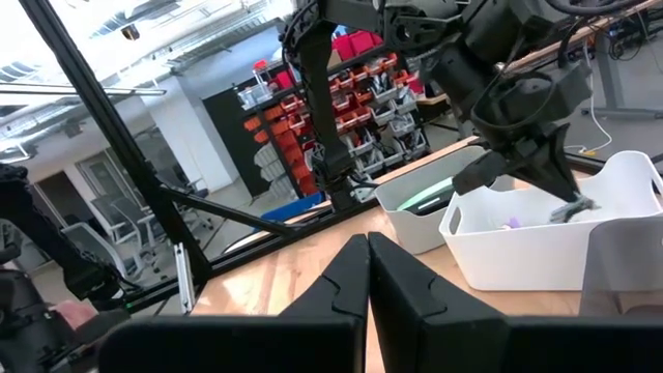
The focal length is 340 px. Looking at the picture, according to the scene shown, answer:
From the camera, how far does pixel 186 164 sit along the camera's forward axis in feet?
15.710

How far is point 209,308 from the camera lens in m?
0.638

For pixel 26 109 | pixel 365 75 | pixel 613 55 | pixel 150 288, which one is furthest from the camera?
pixel 26 109

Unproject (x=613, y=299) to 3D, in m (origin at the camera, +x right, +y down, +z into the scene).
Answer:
(0.245, 0.098, 0.290)

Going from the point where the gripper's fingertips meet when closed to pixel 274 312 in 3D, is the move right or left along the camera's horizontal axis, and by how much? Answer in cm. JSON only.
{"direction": "left", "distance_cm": 10.5}

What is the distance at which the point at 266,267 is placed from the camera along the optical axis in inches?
27.45

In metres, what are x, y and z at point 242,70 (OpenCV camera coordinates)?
(-1.270, -1.638, 4.651)

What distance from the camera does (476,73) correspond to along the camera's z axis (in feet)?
1.122

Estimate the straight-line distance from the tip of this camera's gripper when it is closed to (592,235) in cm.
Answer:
26.5

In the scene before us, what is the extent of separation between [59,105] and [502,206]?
527.2 cm

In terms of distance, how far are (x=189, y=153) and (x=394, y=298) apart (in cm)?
518.4

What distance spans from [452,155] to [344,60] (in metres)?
1.935

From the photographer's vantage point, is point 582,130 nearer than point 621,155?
No

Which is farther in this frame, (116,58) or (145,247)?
(116,58)

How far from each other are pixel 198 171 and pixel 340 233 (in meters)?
4.589

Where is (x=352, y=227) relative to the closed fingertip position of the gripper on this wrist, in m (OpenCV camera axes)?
(0.028, 0.063, 0.590)

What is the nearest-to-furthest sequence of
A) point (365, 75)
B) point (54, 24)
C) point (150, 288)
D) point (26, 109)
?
point (54, 24) < point (150, 288) < point (365, 75) < point (26, 109)

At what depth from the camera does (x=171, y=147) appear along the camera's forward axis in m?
4.735

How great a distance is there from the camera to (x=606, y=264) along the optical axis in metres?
0.286

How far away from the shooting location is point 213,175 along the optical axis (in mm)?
4866

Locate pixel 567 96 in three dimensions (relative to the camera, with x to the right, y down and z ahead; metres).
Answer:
(0.210, -0.083, 0.299)

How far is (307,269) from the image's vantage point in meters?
0.611

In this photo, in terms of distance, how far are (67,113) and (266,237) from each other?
473.4 cm

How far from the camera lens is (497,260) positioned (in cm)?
34.7

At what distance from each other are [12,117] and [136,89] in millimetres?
1378

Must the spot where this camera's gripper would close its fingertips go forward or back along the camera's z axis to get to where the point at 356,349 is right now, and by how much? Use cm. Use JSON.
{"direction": "back", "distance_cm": 7.3}

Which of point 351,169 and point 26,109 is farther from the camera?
point 26,109
